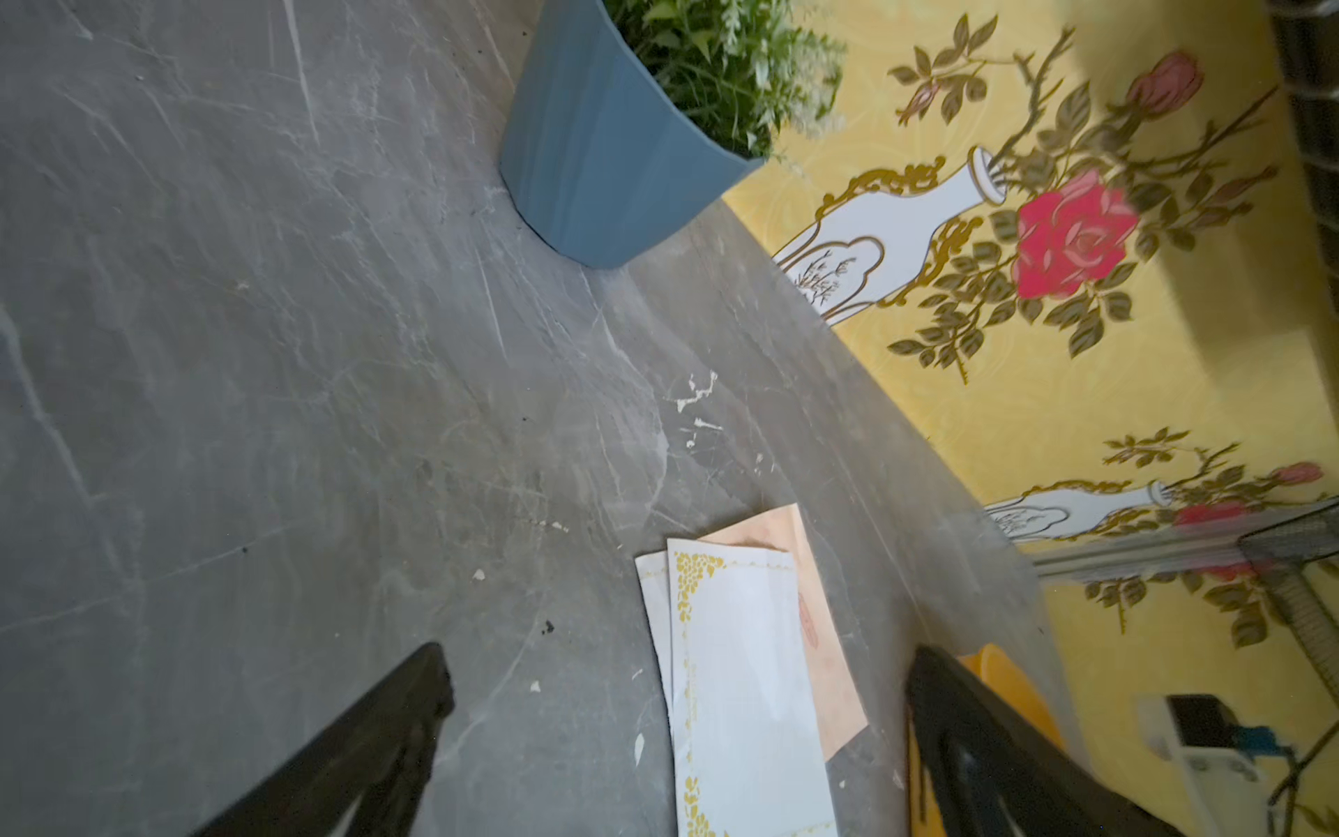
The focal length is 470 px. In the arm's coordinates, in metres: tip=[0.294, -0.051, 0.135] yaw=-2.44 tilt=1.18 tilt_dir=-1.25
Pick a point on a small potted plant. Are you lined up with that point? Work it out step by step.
Small potted plant: pixel (667, 126)
Going straight down, the gripper lands at: (451, 693)
Gap right in the picture ≈ 0.003 m
Gap up in the picture ≈ 0.200 m
Picture right, in the arm's axes = (cos(yaw), sin(yaw)) = (cos(-2.44), sin(-2.44)) = (-0.764, -0.645)
Picture up, in the arm's axes = (-sin(yaw), cos(yaw)) = (0.645, -0.764)
Move = gap right · picture right + gap up · picture up = 0.003 · (-0.764, -0.645) + 0.200 · (0.645, -0.764) = (0.127, -0.155) m
Goal = tip + move = (0.294, -0.051) + (0.127, -0.155) = (0.421, -0.206) m
Distance to move = √(0.127² + (-0.155)²) = 0.200 m
Lined up (within 0.02 m)? 0.200 ≥ 0.02, so no
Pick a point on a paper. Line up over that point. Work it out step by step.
Paper: pixel (750, 774)
Going straight down, the gripper lands at: (451, 693)
Gap right in the picture ≈ 0.157 m
Gap up in the picture ≈ -0.031 m
Picture right, in the arm's axes = (cos(yaw), sin(yaw)) = (cos(-2.44), sin(-2.44)) = (-0.764, -0.645)
Picture up, in the arm's axes = (-sin(yaw), cos(yaw)) = (0.645, -0.764)
Move = gap right · picture right + gap up · picture up = 0.157 · (-0.764, -0.645) + (-0.031) · (0.645, -0.764) = (-0.140, -0.078) m
Goal = tip + move = (0.294, -0.051) + (-0.140, -0.078) = (0.154, -0.129) m
Distance to move = √((-0.140)² + (-0.078)²) = 0.160 m
Lined up to begin with (within 0.02 m)? 0.160 ≥ 0.02, so no
